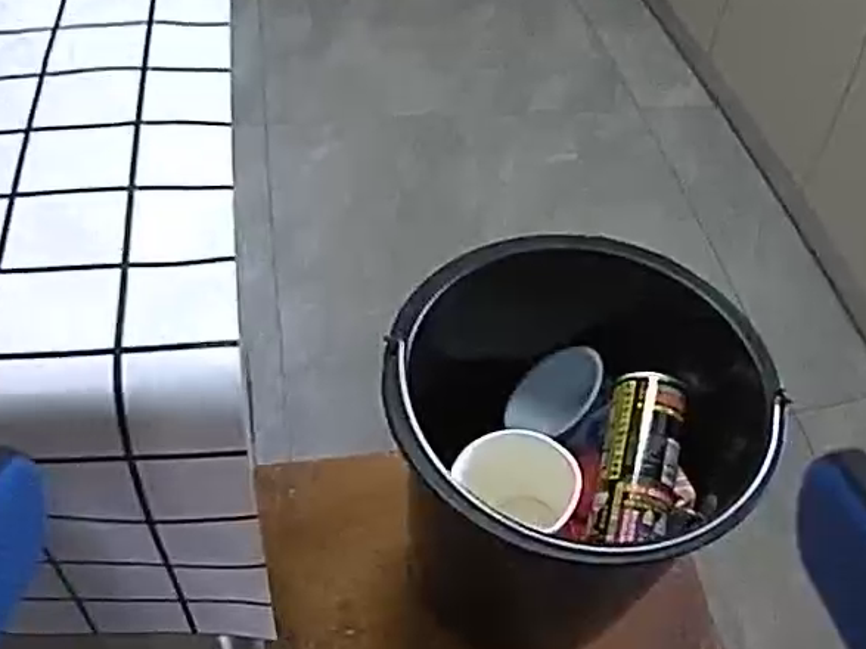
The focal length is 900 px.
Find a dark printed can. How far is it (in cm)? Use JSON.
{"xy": [645, 484], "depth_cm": 51.9}
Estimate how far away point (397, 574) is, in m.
0.637
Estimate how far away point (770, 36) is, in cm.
155.1
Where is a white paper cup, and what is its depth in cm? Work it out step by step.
Pixel: (514, 471)
Edge pixels: (470, 443), (576, 505)
Span in the image = √((576 − 470)² + (505 − 443)²) = 123 px
Real span ≈ 7.0 cm
Distance = focal length × real span ÷ span in the image = 900 × 7.0 ÷ 123 = 51.2 cm
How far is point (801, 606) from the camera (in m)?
1.025
